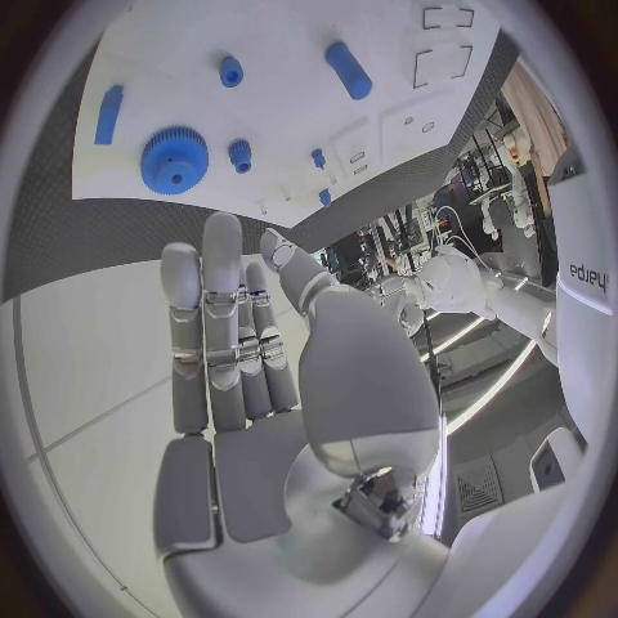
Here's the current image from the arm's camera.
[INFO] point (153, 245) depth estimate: 8.2 in
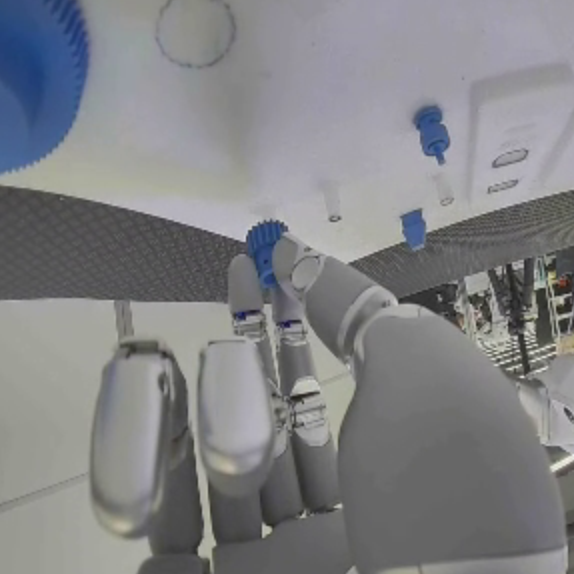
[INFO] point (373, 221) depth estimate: 8.7 in
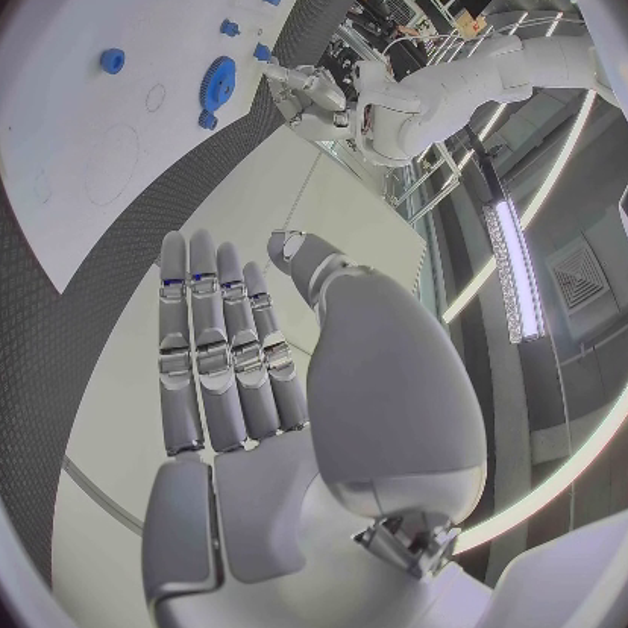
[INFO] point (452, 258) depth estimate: 98.4 in
